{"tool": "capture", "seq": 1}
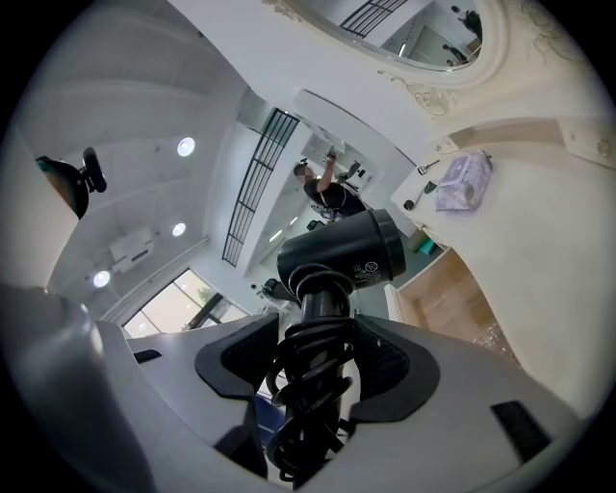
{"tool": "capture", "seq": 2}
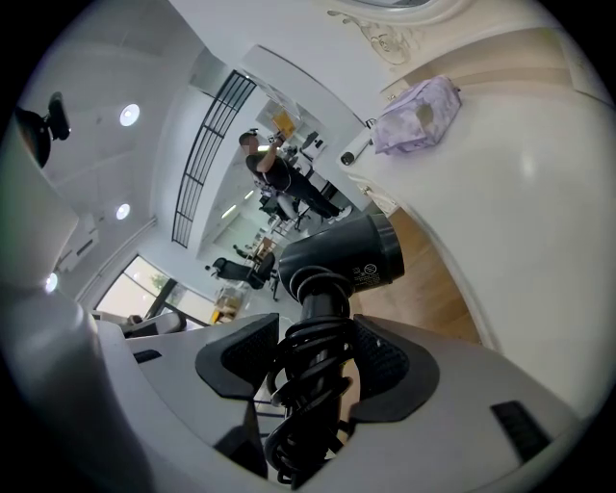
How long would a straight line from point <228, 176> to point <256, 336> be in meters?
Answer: 4.42 metres
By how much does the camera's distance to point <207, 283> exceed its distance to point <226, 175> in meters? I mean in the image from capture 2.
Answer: 0.77 metres
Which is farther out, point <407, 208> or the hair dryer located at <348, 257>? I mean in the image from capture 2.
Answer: Point <407, 208>
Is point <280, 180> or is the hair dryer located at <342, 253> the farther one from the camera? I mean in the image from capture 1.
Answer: Point <280, 180>
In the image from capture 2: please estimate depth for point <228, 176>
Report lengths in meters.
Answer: 3.39 metres
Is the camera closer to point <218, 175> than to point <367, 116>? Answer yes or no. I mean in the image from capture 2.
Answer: No
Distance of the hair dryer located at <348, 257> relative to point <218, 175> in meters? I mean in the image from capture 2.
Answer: 4.34 metres
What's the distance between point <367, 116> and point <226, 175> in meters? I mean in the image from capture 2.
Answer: 3.70 metres
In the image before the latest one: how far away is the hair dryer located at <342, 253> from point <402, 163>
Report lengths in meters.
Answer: 1.50 metres
